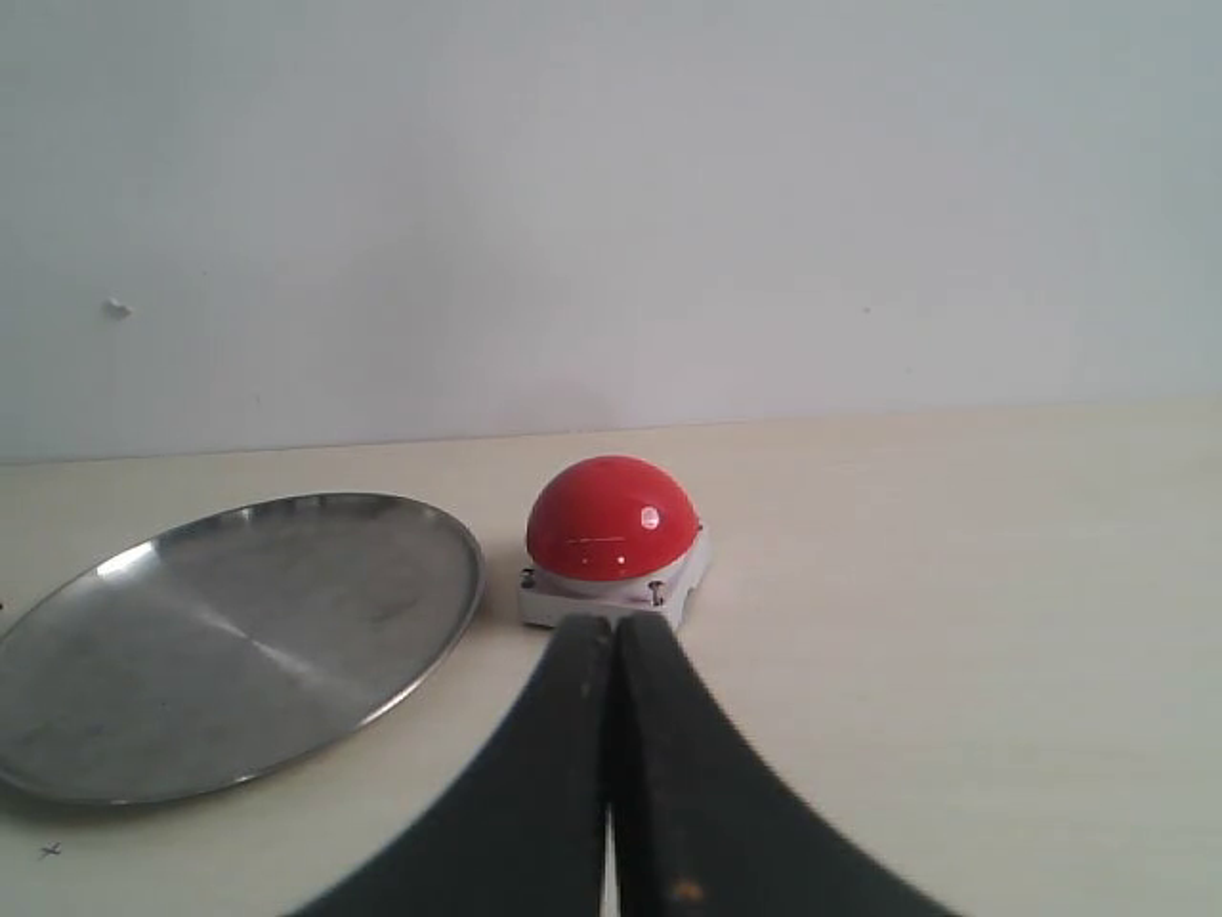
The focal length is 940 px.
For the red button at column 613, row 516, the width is 87 millimetres.
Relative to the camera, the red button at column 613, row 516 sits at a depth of 465 millimetres.
